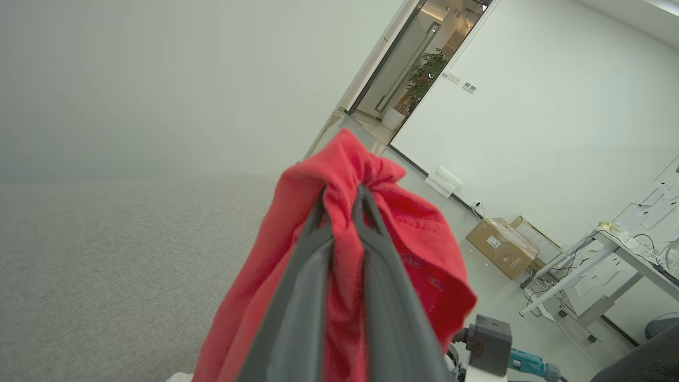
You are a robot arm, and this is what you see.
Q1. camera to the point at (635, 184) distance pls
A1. About 8.0 feet.

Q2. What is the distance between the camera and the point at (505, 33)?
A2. About 9.4 feet.

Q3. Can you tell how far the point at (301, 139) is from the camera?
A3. About 3.8 feet.

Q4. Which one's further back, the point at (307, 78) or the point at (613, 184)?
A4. The point at (613, 184).

